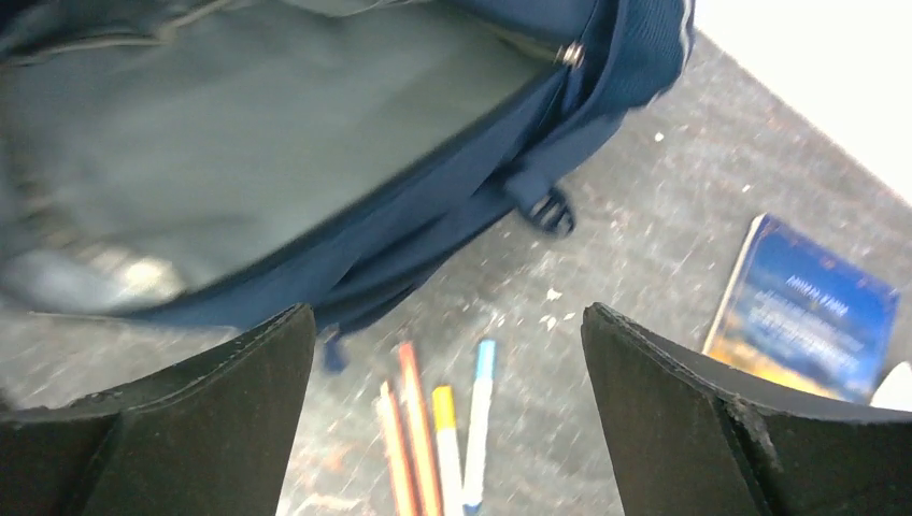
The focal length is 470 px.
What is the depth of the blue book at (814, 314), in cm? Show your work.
Physical size ≈ 15.0 cm
Edge pixels: (730, 282), (888, 344)
Apparent size = √((888 - 730)² + (344 - 282)²) = 170 px
Distance = focal length × physical size / apparent size = 470 × 15.0 / 170 = 41.5 cm
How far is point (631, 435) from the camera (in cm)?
10.9
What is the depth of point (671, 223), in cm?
43.0
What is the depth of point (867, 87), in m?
0.458
